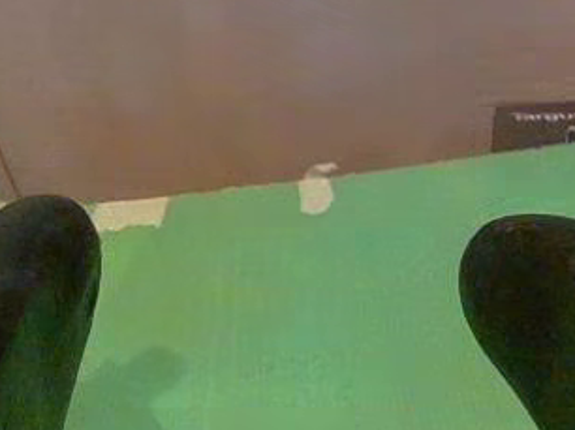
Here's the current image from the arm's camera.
[request] Is the spot at <224, 243> more in the foreground than the spot at <29, 79>? Return JSON.
[reply] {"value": true}
[request] The spot at <352, 342> — depth? (Unit: cm) Return JSON.
[reply] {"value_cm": 33.4}
[request] In this picture, how far from the camera is the spot at <222, 21>? (Unit: cm) Return JSON.
[reply] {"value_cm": 76.8}
[request] What's the distance to the spot at <61, 126> from the camera position? (Unit: cm) Return JSON.
[reply] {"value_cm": 87.2}
[request] How far is the spot at <252, 96> from where the picture was taken? (Unit: cm) Return JSON.
[reply] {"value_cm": 81.4}
[request] How long would a straight line from the spot at <252, 96> to the spot at <371, 423> be? (Unit: cm) Return JSON.
[reply] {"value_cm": 56.2}
[request] How far would I have to move to get from the spot at <29, 79> to the spot at <222, 21> in a straight line? (Unit: cm) Return JSON.
[reply] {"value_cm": 24.3}
[request] How far from the camera would you say the spot at <371, 423> is? (Unit: cm) Return JSON.
[reply] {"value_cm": 29.6}
